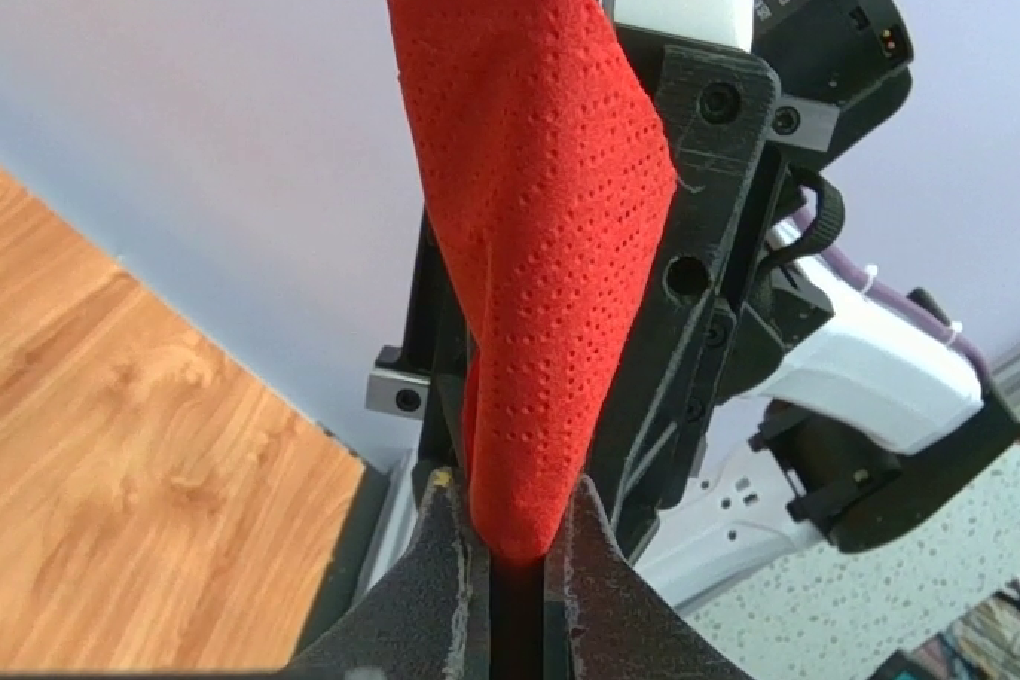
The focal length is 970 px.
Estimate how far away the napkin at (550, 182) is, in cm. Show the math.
Real size ~ 2.9 cm
Edge pixels: (426, 203), (669, 162)
Apparent size = sqrt((669 - 426)**2 + (203 - 162)**2) = 246 px
Distance from the camera = focal length * real size / apparent size = 970 * 2.9 / 246 = 11.4 cm
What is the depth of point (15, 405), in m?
0.617
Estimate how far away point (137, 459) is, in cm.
66.7
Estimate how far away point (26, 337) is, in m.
0.658
